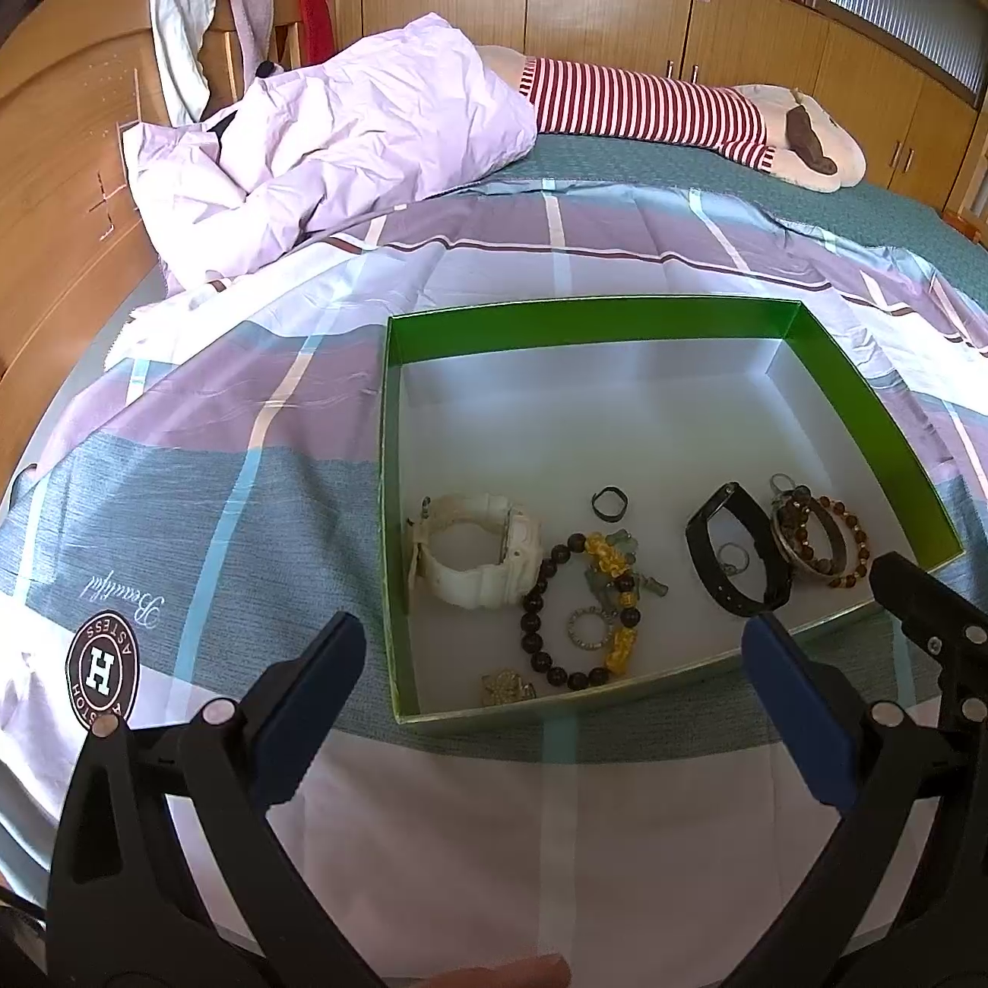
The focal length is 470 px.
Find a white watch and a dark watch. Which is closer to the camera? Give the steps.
White watch: pixel (498, 584), depth ≈ 19.6 cm
Dark watch: pixel (731, 495), depth ≈ 23.6 cm
Compare the depths: 19.6 < 23.6
Answer: white watch
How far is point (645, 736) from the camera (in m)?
0.193
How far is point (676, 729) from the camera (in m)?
0.195
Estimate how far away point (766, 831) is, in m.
0.163
